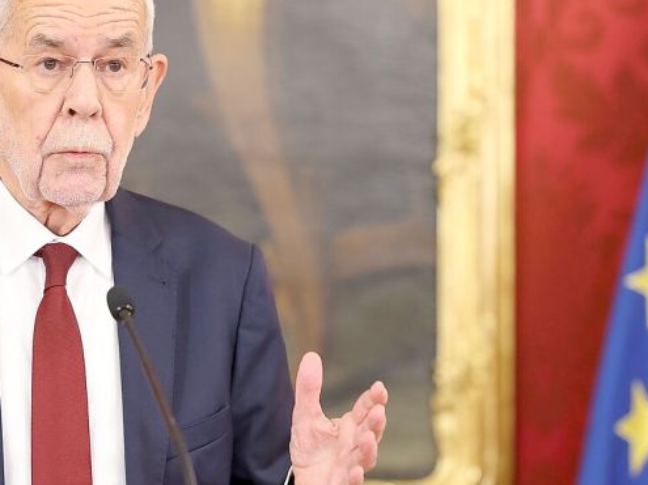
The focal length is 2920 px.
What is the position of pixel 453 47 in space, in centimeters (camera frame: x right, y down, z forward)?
(26, -39, 587)

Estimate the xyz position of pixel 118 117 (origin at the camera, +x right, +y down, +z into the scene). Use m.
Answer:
(-0.29, -0.18, 4.08)

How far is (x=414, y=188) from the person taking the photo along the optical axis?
586 cm

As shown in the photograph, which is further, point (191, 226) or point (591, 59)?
point (591, 59)

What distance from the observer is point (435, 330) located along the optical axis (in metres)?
5.85

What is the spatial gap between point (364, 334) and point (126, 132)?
1780mm

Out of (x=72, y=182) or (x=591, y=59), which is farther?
(x=591, y=59)

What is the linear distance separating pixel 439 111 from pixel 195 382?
1.87 m

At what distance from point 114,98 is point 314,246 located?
1.77 meters

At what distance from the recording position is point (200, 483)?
403 centimetres

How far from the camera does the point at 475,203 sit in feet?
19.2

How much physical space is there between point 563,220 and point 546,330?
23 cm

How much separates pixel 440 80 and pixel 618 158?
15.8 inches

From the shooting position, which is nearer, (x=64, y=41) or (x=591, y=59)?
(x=64, y=41)

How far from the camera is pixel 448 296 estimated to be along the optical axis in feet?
19.1

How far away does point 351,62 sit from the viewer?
19.2 feet

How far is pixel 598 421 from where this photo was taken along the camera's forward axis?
528 cm

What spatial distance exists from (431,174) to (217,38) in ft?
1.67

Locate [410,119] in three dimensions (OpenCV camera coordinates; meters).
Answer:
(0.17, -0.25, 5.89)

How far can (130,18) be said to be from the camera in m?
4.07

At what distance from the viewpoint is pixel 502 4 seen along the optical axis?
585 cm
